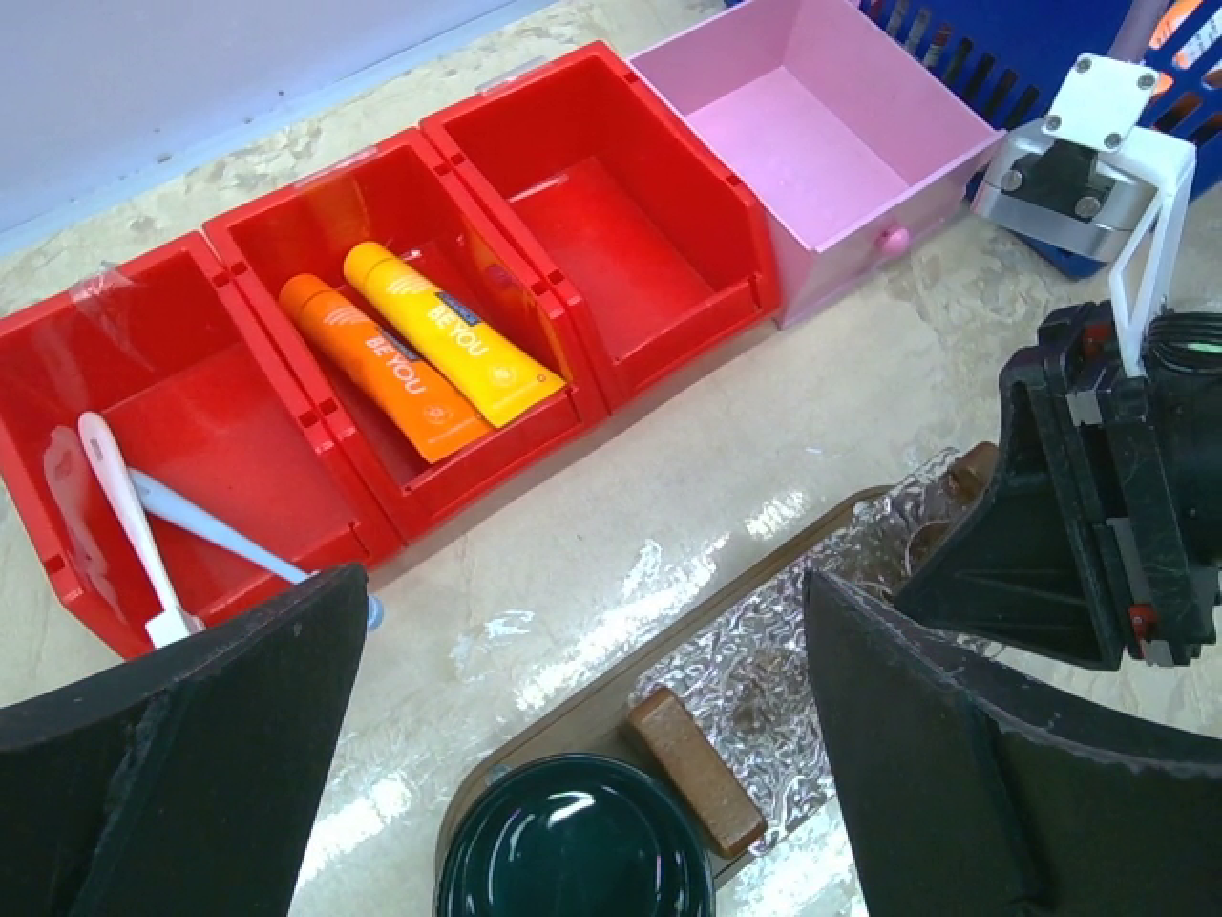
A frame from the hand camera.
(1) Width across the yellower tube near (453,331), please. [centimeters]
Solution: 3.4 cm.
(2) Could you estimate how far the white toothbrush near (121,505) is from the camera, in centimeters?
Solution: 35.3 cm.
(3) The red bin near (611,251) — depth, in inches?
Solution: 18.1 in.
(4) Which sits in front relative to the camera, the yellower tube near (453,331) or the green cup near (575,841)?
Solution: The green cup.
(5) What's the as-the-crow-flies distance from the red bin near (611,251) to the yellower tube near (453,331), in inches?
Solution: 4.9 in.
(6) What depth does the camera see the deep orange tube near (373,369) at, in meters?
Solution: 0.374 m.
